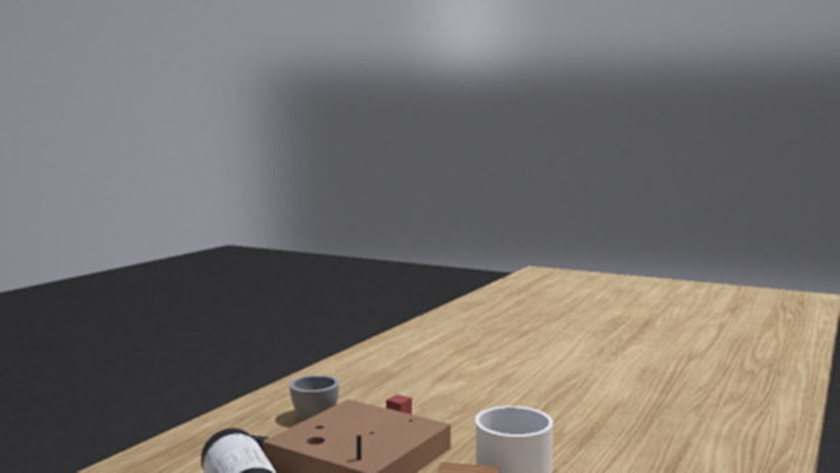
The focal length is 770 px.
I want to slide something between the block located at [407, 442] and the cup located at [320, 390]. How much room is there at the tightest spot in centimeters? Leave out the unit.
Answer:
1.4
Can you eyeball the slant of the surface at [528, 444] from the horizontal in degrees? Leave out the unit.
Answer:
90
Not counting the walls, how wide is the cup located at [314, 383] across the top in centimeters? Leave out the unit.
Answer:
4.2
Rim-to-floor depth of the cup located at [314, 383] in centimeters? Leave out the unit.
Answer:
3.3
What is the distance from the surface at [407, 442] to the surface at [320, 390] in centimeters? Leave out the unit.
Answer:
13.0
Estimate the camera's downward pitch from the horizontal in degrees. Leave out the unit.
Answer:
9
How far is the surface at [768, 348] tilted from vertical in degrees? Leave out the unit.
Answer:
90
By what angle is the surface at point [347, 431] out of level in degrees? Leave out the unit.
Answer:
0
